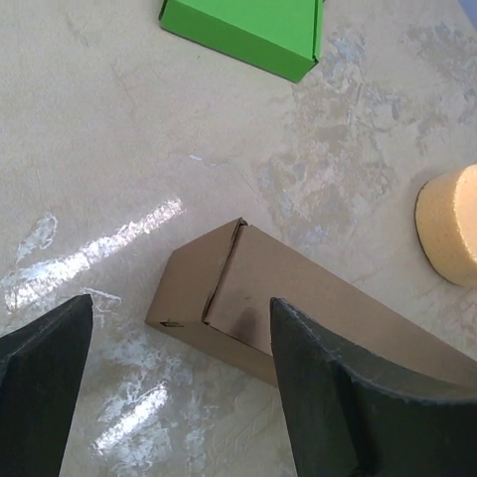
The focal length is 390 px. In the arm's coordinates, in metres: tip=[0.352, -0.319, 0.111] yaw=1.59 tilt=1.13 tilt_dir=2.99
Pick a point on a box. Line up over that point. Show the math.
Box: at (270, 35)
Going straight down, the gripper lands at: (131, 320)
Error right in the image ~ 0.090 m
Error up in the image ~ 0.213 m
Image right, in the arm's axes = (cos(yaw), sin(yaw)) = (cos(1.59), sin(1.59)) = (-0.019, 1.000)
Image up, in the arm's axes = (-sin(yaw), cos(yaw)) = (-1.000, -0.019)
Move = error right * image right + error up * image up = 0.090 * (-0.019, 1.000) + 0.213 * (-1.000, -0.019) = (-0.215, 0.086) m
Goal = tip + move = (0.352, -0.319) + (-0.215, 0.086) = (0.137, -0.233) m
Length of the move = sqrt((-0.215)**2 + 0.086**2) = 0.232 m
Lined up to begin with (within 0.02 m)? 0.232 >= 0.02, so no
